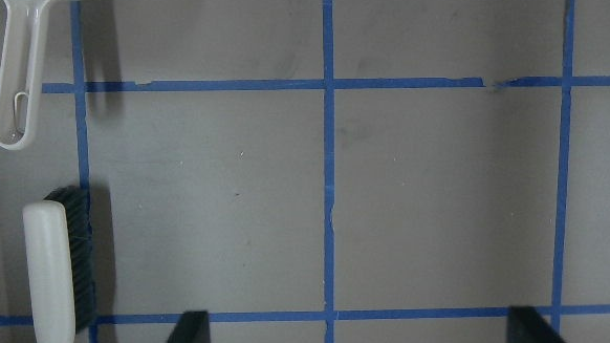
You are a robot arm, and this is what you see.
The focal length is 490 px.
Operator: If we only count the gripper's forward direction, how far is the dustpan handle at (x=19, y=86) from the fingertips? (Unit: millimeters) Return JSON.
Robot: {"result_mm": 244}
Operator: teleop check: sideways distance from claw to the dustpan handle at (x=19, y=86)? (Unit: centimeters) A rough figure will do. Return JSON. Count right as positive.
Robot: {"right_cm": -26}
